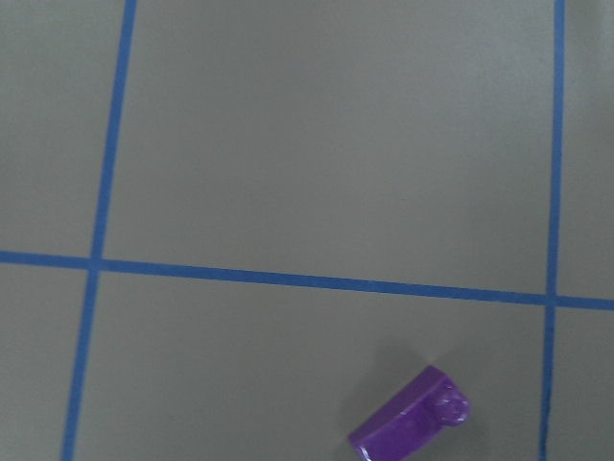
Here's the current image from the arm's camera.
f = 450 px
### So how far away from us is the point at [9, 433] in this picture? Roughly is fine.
35 cm

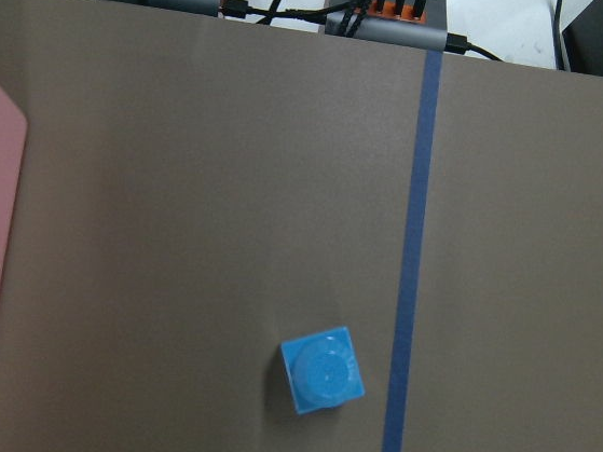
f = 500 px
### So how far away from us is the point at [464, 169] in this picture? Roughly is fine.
28 cm

